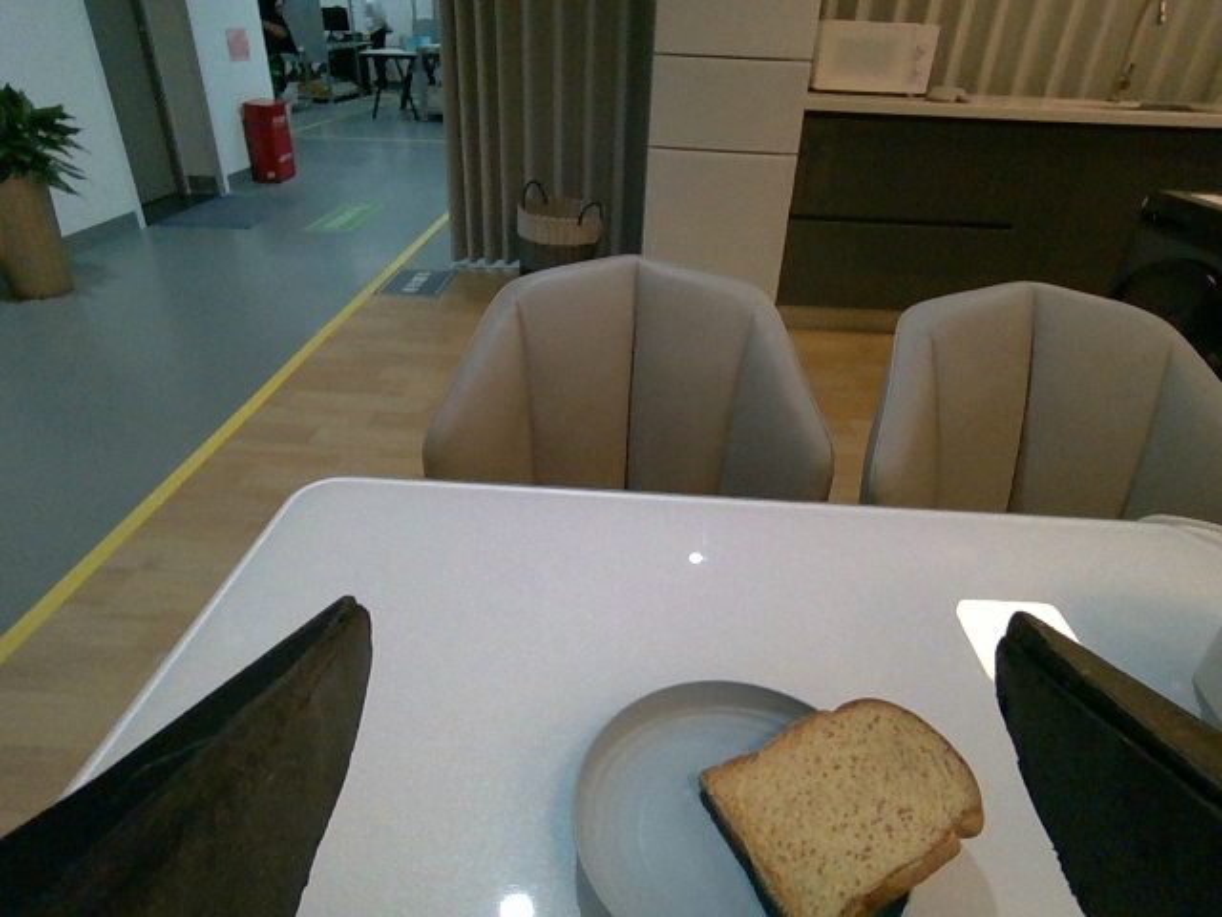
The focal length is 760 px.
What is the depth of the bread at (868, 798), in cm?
44.5
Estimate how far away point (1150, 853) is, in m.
0.075
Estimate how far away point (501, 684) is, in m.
0.566
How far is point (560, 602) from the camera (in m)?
0.656
